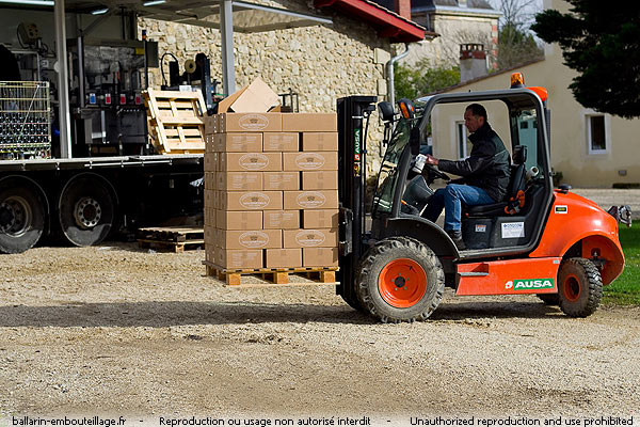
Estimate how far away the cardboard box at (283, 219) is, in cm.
1509.2
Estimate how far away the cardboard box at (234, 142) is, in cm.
1490.6
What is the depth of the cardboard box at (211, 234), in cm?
1591.7
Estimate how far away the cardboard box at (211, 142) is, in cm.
1597.3
